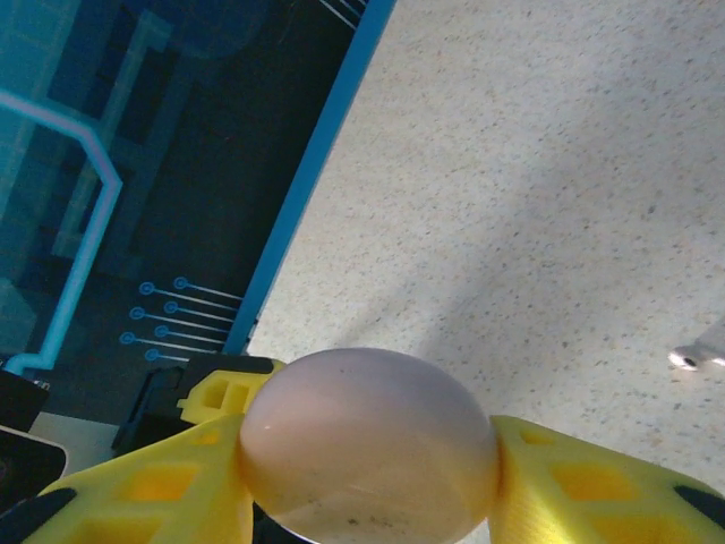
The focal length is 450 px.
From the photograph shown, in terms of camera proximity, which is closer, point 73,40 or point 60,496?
point 60,496

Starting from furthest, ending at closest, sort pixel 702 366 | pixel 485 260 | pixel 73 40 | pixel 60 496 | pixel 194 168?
pixel 194 168 → pixel 73 40 → pixel 485 260 → pixel 702 366 → pixel 60 496

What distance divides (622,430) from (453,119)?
0.31 metres

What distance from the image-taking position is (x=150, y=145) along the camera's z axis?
20.97 inches

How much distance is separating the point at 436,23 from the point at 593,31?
0.653 feet

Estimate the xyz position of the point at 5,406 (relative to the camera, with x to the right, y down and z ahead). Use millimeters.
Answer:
(-110, 40, 134)

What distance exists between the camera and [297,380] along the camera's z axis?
0.07m

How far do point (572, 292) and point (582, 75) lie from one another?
0.18m

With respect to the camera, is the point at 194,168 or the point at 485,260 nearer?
the point at 485,260

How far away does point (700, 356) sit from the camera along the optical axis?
0.817ft

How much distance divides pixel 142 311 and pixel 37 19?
0.34 m

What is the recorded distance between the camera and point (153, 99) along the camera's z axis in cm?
52.0

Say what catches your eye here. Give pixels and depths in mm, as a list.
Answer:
- small pale earbud [696, 358]: 244 mm

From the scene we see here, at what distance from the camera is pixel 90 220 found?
520mm

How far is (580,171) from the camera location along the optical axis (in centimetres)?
33.3

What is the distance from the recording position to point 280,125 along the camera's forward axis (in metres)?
0.62

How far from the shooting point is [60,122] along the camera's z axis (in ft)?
1.56

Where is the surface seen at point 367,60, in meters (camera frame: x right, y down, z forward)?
(0.005, -0.294, 0.600)
